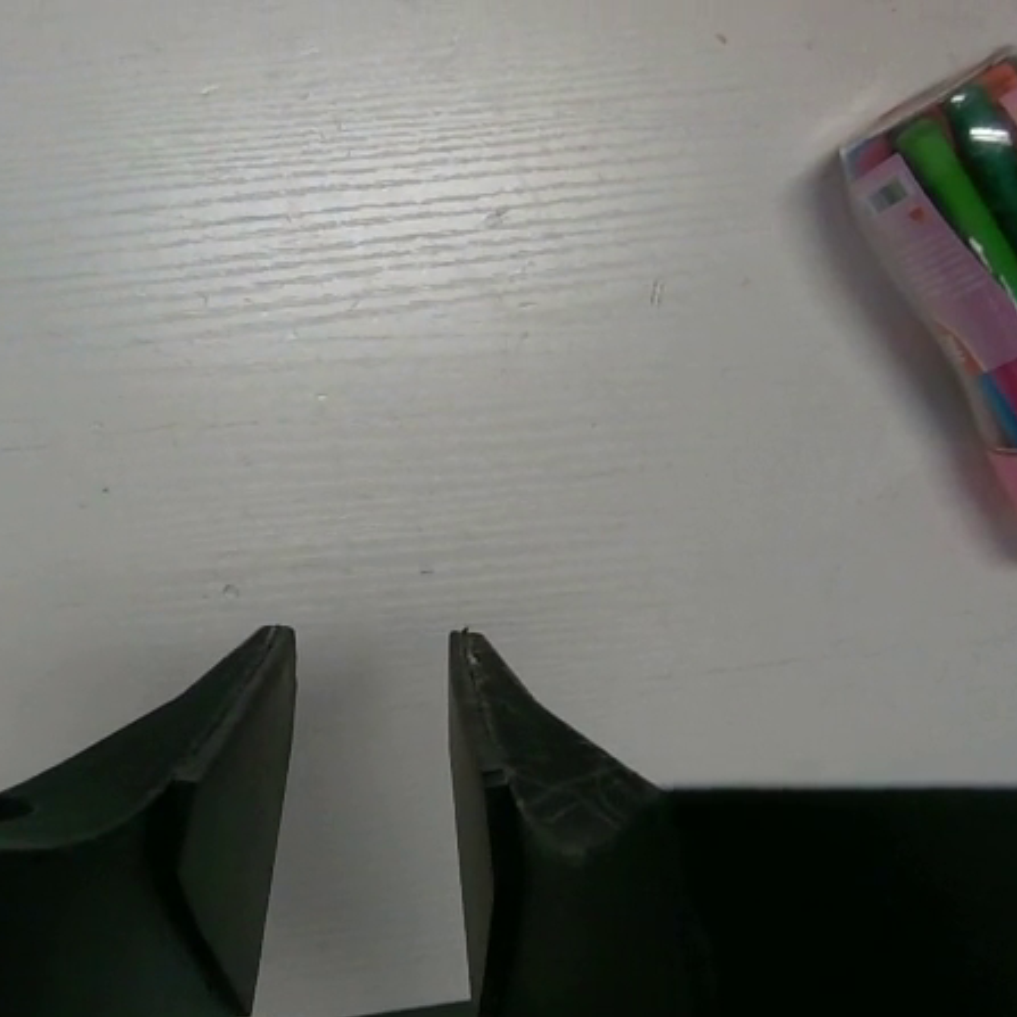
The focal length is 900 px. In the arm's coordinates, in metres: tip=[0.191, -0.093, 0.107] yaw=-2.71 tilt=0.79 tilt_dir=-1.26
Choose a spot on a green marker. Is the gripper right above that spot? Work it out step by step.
Green marker: at (922, 139)
Where the gripper would land: (341, 571)
Error right in the picture ≈ 0.134 m
Error up in the picture ≈ 0.107 m
Picture right, in the arm's axes = (cos(yaw), sin(yaw)) = (cos(-2.71), sin(-2.71)) = (-0.908, -0.418)
Picture up, in the arm's axes = (-sin(yaw), cos(yaw)) = (0.418, -0.908)
Move = error right × picture right + error up × picture up = 0.134 × (-0.908, -0.418) + 0.107 × (0.418, -0.908) = (-0.077, -0.153) m
Goal = tip + move = (0.191, -0.093) + (-0.077, -0.153) = (0.114, -0.246) m
Length of the move = √((-0.077)² + (-0.153)²) = 0.171 m
Lined up (within 0.02 m)? 0.171 ≥ 0.02, so no
